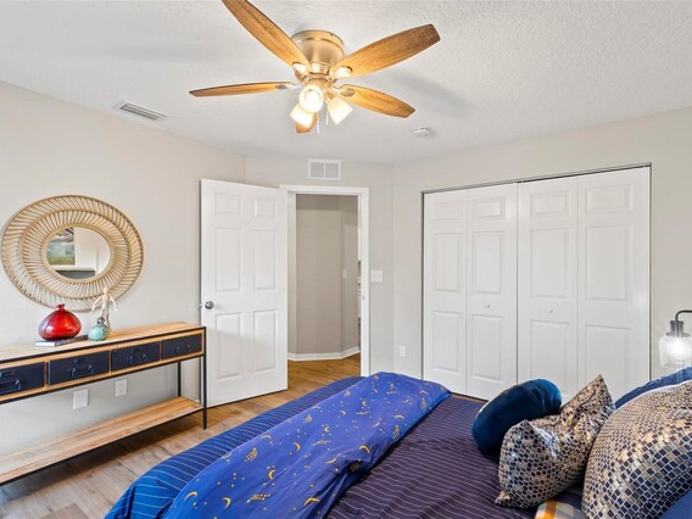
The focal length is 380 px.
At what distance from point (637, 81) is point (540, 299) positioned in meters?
1.75

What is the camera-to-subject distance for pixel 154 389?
3.09m

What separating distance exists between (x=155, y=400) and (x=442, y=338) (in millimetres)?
2630

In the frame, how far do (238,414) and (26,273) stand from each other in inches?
71.7

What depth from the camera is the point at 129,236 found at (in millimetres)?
2951

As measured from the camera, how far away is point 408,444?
1.54m

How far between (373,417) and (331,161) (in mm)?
2851

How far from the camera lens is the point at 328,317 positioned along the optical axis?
17.0 ft

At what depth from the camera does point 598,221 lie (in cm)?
291

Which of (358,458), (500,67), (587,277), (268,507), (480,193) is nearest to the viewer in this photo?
(268,507)

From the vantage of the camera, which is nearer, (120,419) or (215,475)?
(215,475)

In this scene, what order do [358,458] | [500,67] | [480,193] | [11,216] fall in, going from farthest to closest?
[480,193]
[11,216]
[500,67]
[358,458]

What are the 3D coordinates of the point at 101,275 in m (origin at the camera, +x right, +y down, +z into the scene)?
(-1.75, 0.12, 2.80)

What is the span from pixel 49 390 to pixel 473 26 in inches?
114

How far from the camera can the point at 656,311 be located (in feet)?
8.72

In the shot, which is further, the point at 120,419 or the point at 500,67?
the point at 120,419

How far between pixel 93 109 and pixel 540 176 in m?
3.52

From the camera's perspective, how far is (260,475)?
4.05ft

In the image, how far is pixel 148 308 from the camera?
10.2 feet

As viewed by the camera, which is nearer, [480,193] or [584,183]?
[584,183]

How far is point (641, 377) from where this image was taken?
2723 millimetres

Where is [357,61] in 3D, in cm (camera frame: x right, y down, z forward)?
(5, -85, 161)

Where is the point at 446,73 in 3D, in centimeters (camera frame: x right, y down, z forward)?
(58, -106, 212)
